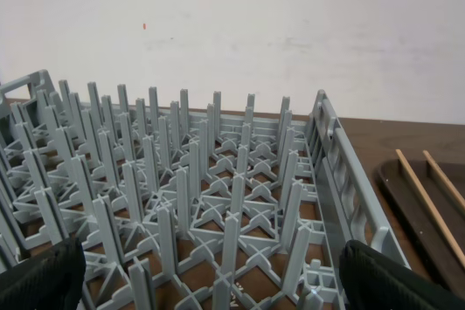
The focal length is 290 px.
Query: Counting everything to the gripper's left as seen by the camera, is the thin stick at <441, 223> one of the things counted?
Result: no
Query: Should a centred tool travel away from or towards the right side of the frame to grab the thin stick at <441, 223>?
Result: towards
